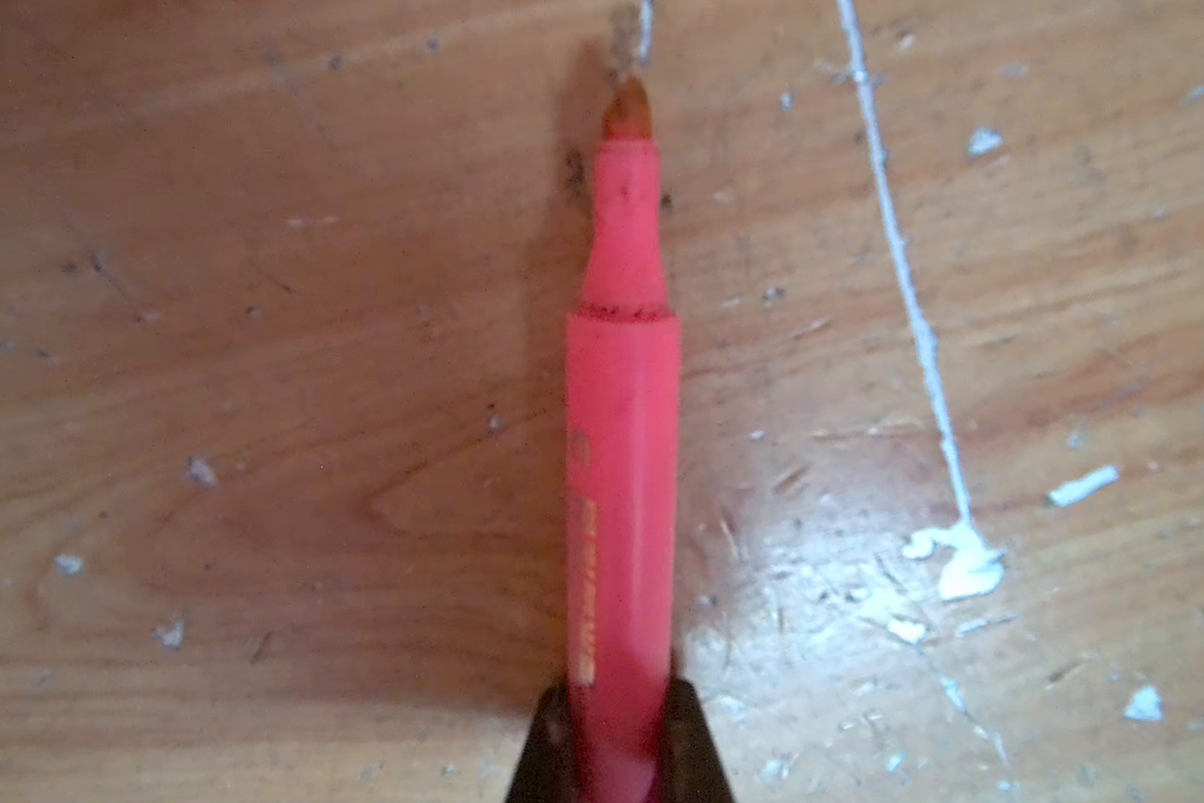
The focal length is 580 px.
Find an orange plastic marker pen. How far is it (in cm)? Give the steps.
Location: (624, 327)
Edges: (568, 499), (675, 499)
Size in pixels = 675 - 568 = 107 px
Physical size ≈ 1.4 cm
Depth = focal length · physical size / size in pixels = 580 · 1.4 / 107 = 7.6 cm
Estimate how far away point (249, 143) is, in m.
0.076
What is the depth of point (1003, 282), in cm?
8.3
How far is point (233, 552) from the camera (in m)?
0.090
